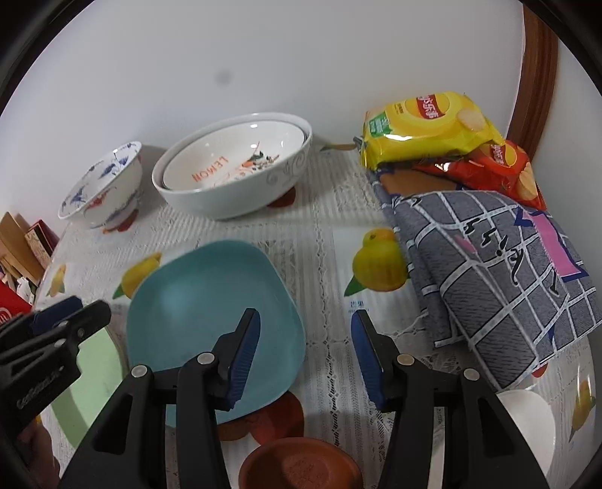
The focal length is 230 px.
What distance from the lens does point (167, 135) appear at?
0.303 metres

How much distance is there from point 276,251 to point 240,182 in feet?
0.233

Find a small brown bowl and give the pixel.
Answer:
(301, 466)

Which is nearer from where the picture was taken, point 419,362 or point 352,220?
point 419,362

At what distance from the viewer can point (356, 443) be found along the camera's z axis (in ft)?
0.387

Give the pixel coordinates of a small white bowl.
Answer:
(527, 429)

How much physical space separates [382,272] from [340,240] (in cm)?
5.1

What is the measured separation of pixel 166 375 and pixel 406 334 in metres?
0.162

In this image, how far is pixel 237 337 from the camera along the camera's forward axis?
0.086 meters

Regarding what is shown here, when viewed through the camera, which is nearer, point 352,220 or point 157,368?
point 157,368

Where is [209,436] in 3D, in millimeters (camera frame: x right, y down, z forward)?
(-25, 46, 42)

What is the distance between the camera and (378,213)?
241mm

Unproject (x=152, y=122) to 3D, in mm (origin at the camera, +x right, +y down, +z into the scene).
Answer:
(-257, -225, 278)

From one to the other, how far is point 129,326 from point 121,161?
1.078 ft

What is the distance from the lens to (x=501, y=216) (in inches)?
6.59

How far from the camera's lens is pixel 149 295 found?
0.578 feet

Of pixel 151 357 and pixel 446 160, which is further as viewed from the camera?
pixel 446 160

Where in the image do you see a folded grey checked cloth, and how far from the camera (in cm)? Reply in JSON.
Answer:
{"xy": [489, 282], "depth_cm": 11.9}

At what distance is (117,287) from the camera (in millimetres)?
194

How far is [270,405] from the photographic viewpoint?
13.9 centimetres
